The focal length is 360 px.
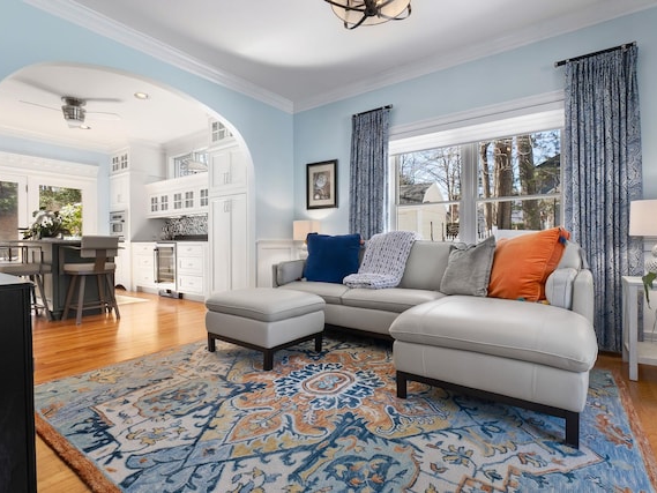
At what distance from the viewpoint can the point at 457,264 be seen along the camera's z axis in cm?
272

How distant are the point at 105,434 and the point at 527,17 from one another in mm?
3905

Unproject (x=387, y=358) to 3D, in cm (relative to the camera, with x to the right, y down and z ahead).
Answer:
(43, 81, 257)

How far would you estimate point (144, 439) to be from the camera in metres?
1.56

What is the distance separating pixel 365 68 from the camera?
3726 millimetres

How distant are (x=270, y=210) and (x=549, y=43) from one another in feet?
10.5

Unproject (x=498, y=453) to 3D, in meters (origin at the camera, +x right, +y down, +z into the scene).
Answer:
(0.68, 0.82, 1.41)

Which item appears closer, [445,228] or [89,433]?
[89,433]

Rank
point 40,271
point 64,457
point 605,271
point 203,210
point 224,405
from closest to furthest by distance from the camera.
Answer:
point 64,457, point 224,405, point 605,271, point 40,271, point 203,210

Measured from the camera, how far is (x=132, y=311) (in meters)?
4.53

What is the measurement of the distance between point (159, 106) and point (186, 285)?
8.24 ft

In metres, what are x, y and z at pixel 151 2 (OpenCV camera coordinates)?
(-1.31, -1.82, 2.71)

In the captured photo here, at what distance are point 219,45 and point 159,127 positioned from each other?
9.41 ft

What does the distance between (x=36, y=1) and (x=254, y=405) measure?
3.11 m

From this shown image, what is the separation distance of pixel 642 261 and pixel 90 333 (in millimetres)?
4635

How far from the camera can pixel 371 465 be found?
135 centimetres

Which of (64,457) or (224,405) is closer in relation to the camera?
(64,457)

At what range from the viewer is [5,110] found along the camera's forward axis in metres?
4.88

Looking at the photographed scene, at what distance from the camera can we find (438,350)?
1.76m

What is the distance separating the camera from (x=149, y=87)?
13.5 feet

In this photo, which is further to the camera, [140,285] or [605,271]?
[140,285]

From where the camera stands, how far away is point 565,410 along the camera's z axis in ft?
4.77

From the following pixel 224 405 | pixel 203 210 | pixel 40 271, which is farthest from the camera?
pixel 203 210
